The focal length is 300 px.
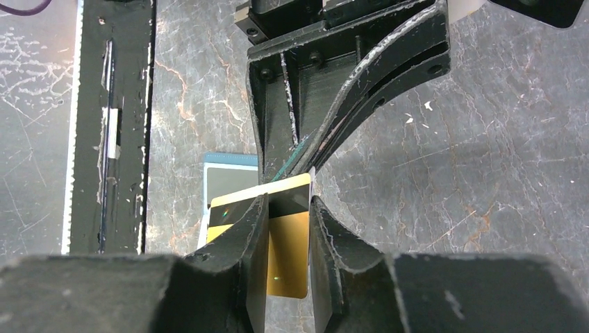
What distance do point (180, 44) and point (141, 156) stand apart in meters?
0.16

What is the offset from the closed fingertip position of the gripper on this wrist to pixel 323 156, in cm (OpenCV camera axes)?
(1.7, -2.3, 0.8)

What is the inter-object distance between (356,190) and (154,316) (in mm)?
321

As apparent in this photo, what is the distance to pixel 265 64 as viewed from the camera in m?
0.16

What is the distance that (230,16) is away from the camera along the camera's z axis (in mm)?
389

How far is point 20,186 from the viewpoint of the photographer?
0.44m

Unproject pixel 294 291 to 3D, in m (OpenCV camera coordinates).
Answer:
(0.000, 0.053, 0.129)

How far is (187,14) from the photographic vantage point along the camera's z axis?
40.4 cm

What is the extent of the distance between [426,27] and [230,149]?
0.940 ft

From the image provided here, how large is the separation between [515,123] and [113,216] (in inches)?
19.59

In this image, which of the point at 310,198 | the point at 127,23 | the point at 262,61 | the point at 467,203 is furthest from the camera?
the point at 127,23

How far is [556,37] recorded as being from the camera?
30.6cm

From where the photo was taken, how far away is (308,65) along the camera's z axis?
0.16 meters

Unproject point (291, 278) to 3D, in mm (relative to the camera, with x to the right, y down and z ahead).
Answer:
(-1, 48, 131)

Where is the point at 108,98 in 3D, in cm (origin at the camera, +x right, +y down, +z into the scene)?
(-25.9, -9.7, 41.9)

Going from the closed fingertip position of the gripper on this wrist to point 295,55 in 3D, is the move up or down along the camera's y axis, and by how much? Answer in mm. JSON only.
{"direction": "up", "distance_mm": 75}

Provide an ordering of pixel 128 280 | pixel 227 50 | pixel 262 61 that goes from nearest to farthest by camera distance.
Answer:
1. pixel 128 280
2. pixel 262 61
3. pixel 227 50

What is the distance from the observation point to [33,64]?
0.45m

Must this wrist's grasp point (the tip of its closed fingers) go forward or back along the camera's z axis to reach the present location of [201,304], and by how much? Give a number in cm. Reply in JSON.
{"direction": "back", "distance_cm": 10.6}

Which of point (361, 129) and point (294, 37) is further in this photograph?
point (361, 129)

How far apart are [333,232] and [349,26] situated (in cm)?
9.6

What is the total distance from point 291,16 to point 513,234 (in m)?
0.31

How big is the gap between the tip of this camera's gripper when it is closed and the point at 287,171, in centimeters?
1.6

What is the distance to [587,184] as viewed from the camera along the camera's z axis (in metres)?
0.29

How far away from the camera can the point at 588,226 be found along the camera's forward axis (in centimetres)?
29.0

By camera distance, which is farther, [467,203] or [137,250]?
[137,250]

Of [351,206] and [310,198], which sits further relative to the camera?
[351,206]
